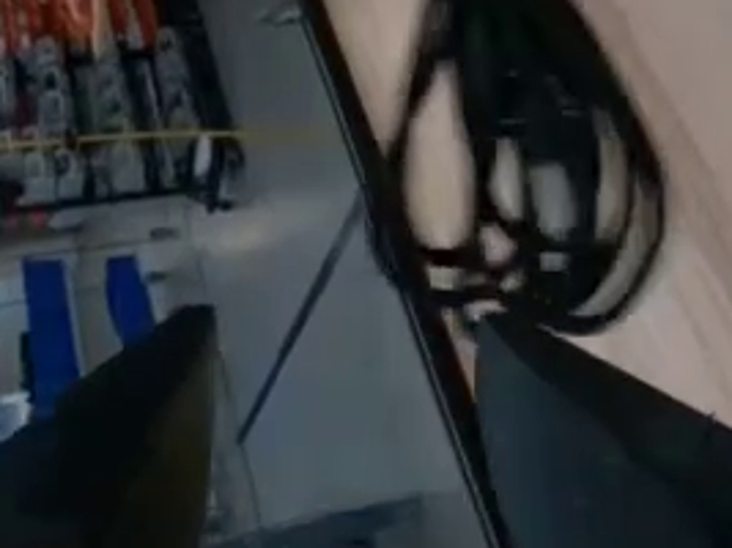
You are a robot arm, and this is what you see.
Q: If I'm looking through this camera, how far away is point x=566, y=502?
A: Relative to the camera, point x=566, y=502 sits at a depth of 8.6cm.
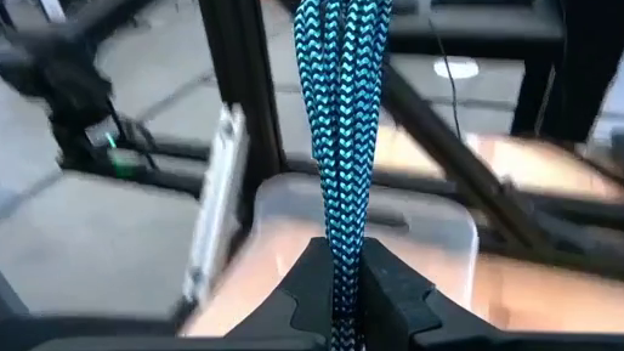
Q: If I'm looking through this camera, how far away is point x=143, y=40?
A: Relative to the camera, point x=143, y=40 sits at a depth of 388.9cm.
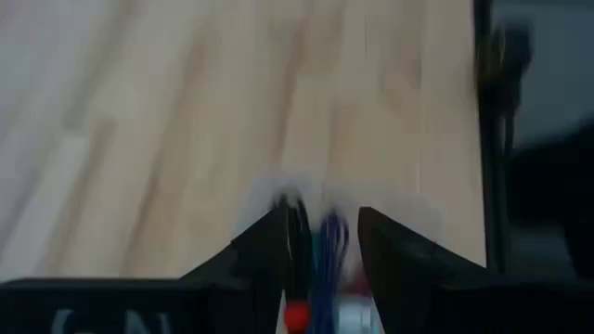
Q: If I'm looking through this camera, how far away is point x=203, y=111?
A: Relative to the camera, point x=203, y=111 sits at a depth of 33.4cm.
